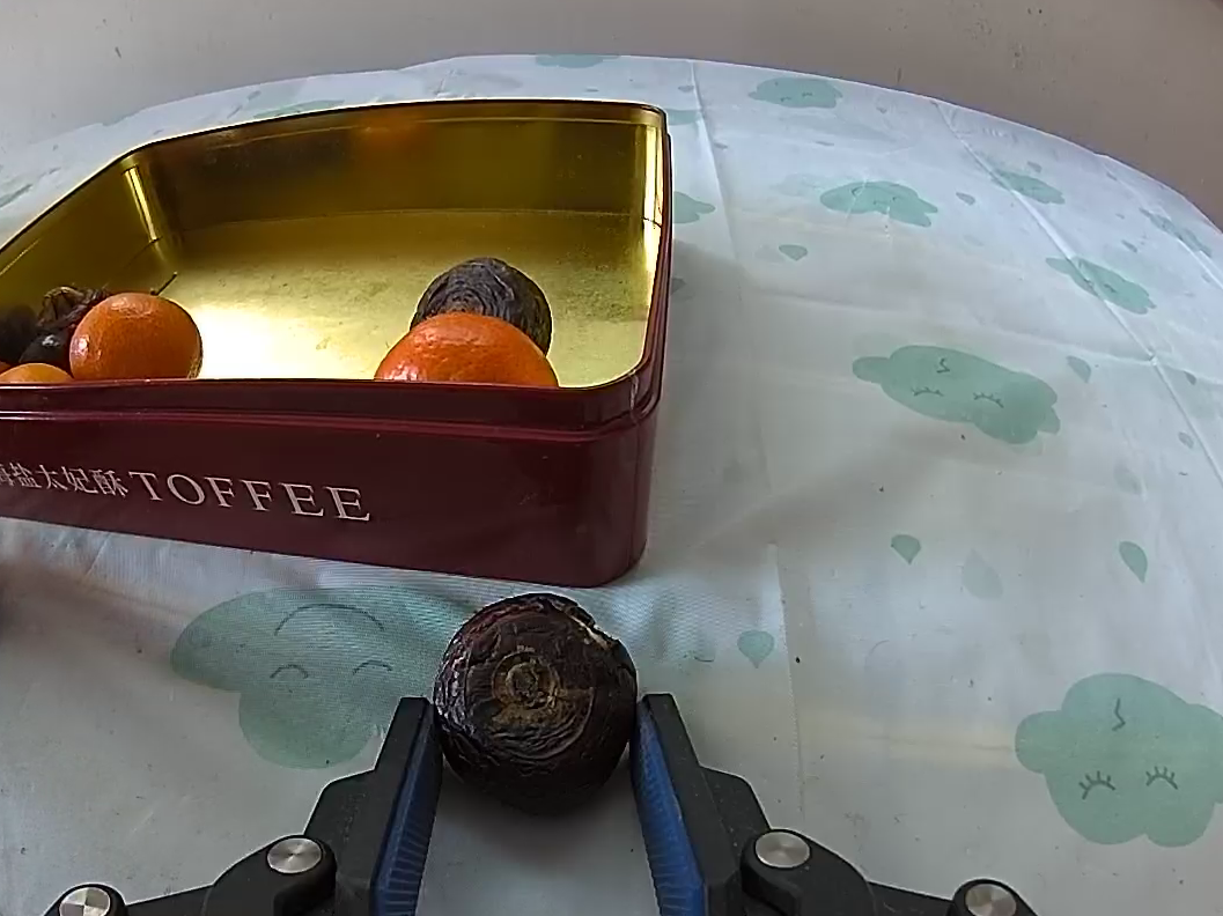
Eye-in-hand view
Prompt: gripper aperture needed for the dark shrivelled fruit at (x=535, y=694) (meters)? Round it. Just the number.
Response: 0.03

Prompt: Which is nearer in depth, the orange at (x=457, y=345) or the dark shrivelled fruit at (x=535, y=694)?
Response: dark shrivelled fruit

